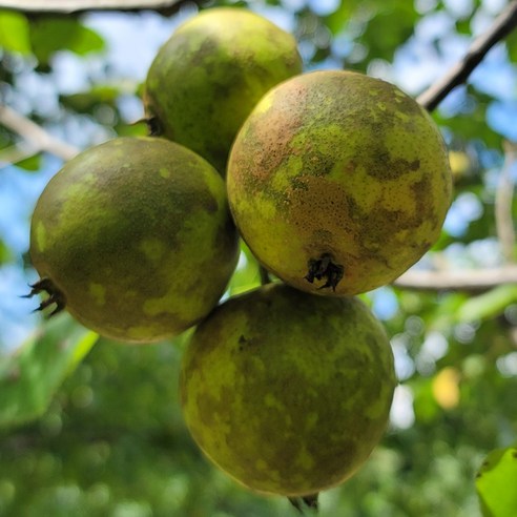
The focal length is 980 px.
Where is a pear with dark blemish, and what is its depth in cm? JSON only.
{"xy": [338, 182], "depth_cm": 22.3}
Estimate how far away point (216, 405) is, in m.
0.26
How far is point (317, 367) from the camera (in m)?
0.25
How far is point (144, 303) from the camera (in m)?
0.24
